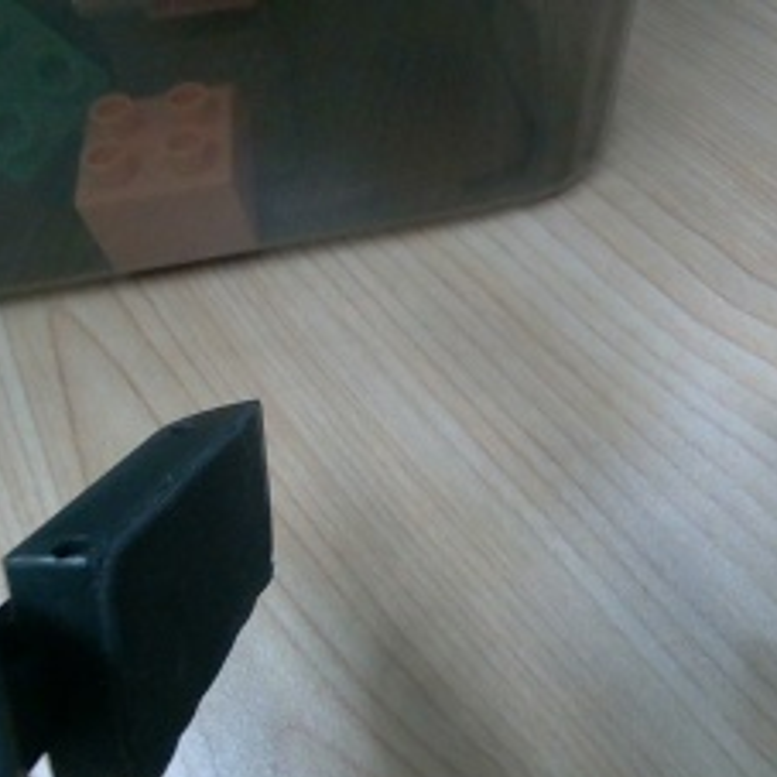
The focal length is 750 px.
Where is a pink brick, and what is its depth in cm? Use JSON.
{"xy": [166, 196], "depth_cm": 15.0}
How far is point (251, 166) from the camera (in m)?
0.15
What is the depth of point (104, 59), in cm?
12.6
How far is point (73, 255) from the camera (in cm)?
15.6
